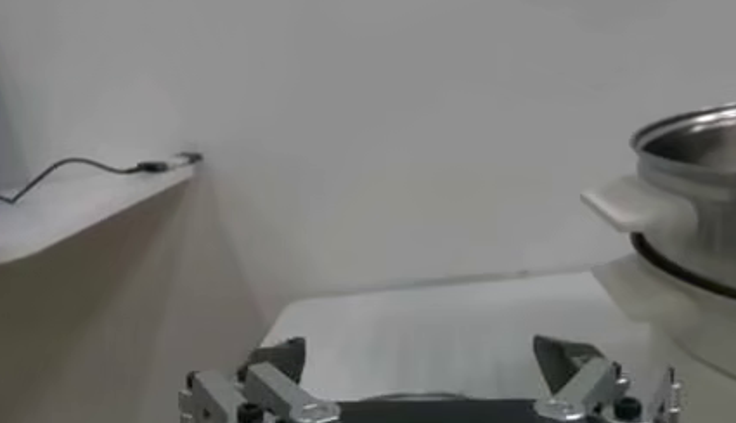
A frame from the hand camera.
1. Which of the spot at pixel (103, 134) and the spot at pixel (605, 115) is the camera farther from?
The spot at pixel (103, 134).
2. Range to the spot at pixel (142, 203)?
Approximately 81.0 cm.
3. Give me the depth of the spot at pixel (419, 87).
Approximately 71.0 cm.
